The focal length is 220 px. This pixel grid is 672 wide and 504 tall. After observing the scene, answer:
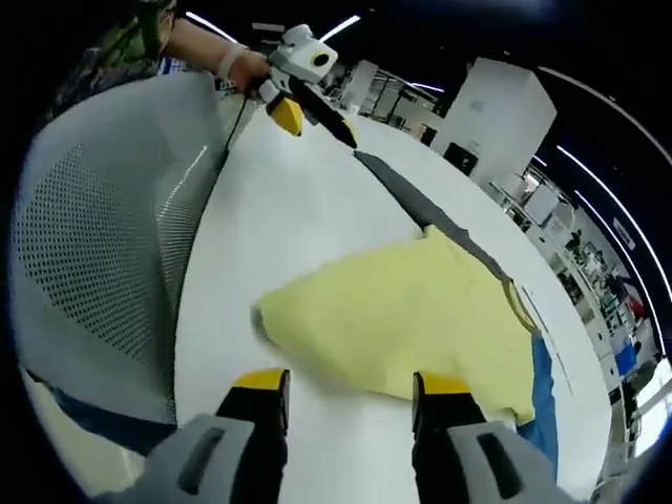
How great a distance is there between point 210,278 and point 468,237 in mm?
433

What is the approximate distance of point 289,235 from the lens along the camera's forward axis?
0.22 meters

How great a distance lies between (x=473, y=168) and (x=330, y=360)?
2801 mm

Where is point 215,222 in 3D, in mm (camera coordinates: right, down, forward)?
(-135, -46, 193)

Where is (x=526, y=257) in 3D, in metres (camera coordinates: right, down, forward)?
(0.578, -0.032, 0.546)

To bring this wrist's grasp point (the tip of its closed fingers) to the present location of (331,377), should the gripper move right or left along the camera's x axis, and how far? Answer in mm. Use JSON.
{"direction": "left", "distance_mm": 23}

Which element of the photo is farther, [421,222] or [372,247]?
[421,222]

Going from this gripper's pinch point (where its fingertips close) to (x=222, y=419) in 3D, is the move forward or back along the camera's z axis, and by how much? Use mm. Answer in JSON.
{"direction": "back", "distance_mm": 73}

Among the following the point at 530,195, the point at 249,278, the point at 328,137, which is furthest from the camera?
the point at 530,195

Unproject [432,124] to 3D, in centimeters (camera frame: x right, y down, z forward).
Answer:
(129.5, -222.0, 272.3)

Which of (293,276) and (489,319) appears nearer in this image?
(293,276)

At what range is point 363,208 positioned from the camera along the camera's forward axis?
0.31 meters

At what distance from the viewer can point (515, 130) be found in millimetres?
1717

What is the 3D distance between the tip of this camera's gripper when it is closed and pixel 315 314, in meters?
0.04

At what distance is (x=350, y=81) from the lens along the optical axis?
409.0 cm

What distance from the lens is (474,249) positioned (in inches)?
14.30

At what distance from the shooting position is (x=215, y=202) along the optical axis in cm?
21.3

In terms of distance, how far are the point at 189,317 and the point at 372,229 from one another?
229mm

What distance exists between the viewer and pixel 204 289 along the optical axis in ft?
0.47

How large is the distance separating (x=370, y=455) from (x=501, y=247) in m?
0.56

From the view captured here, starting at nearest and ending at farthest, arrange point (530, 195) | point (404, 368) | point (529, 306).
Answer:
point (404, 368), point (529, 306), point (530, 195)

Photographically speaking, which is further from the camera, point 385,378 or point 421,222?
point 421,222

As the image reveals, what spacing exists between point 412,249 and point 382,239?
0.05 m

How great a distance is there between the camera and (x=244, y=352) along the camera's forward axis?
4.97 inches

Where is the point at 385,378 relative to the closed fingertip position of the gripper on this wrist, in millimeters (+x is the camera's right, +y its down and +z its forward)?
(13, 17, 3)

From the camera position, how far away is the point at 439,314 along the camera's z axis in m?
0.20

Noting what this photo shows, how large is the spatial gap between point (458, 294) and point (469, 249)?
6.18 inches
